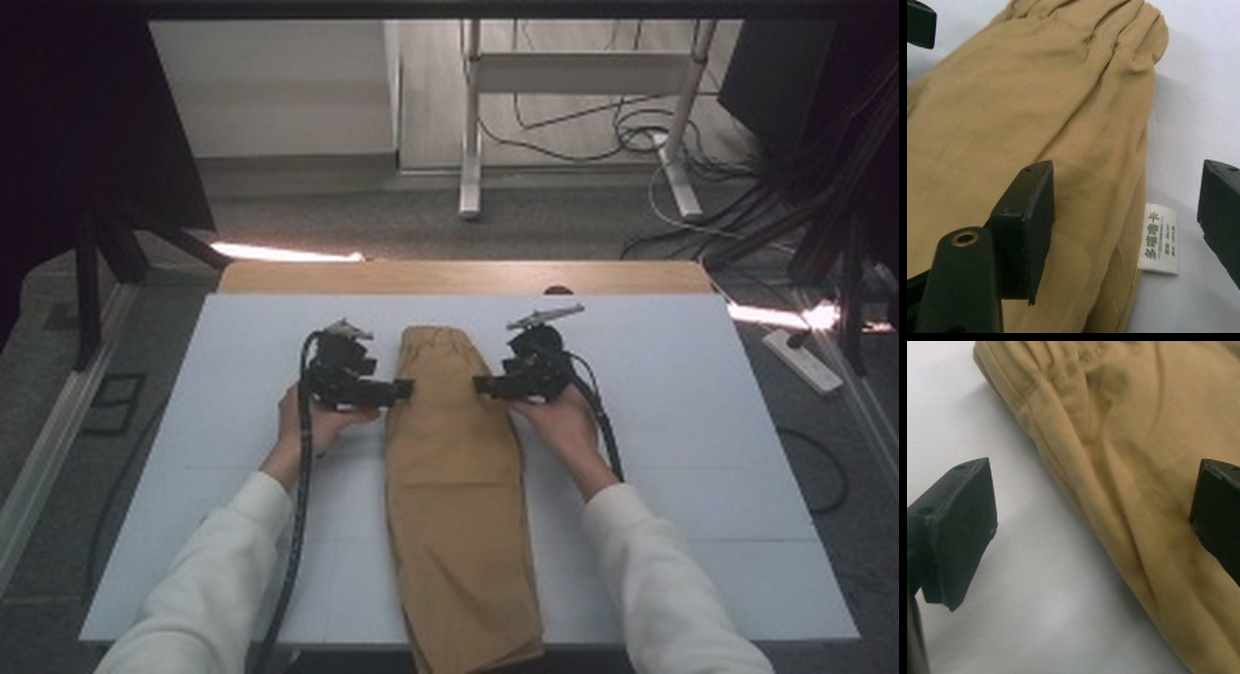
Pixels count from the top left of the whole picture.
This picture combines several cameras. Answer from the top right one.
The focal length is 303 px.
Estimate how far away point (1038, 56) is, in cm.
16.2
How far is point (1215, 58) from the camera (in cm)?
16.3
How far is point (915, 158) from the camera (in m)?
0.130
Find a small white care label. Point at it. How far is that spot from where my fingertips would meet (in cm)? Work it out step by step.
Where the fingertips would meet: at (1123, 183), depth ≈ 11.2 cm
Small white care label: at (1160, 238), depth ≈ 12.1 cm
Forward = object depth − fingertip depth = 12.1 − 11.2 = 0.9 cm
Right of the fingertips ≈ 1.6 cm
Down from the fingertips ≈ 2.2 cm
Total distance = √(forward² + right² + down²) = √(0.9² + 1.6² + 2.2²) = 2.9 cm
